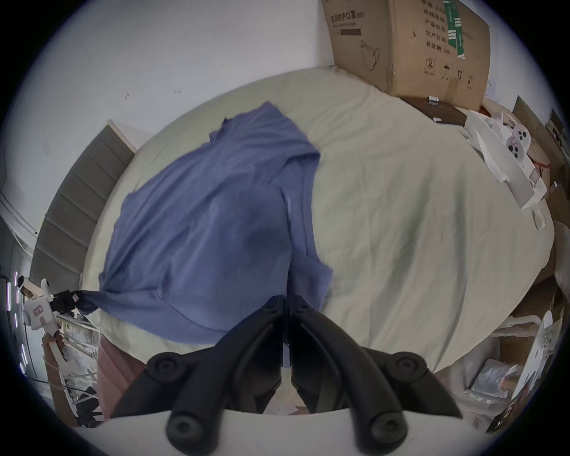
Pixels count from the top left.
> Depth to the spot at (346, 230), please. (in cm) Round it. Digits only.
19
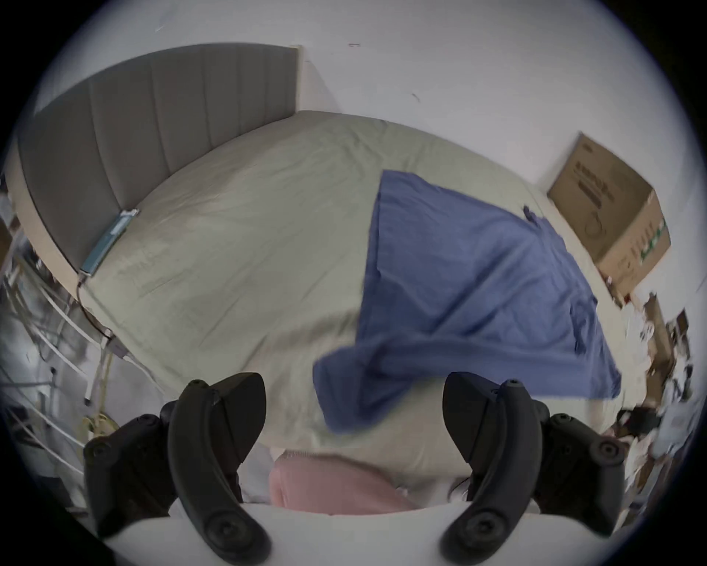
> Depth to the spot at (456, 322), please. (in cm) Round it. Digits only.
20
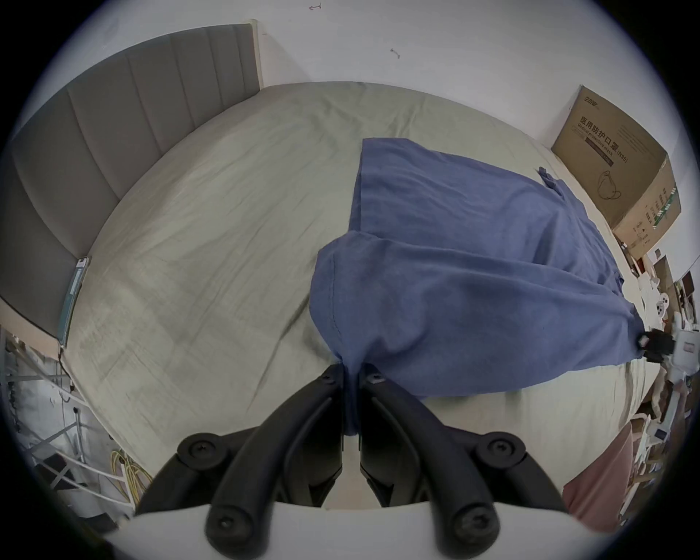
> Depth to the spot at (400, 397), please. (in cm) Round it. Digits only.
7
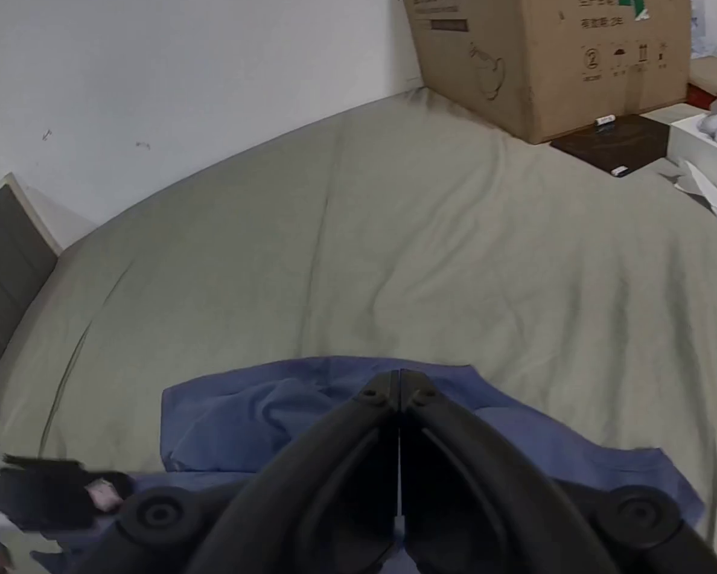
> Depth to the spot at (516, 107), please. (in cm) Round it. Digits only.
51
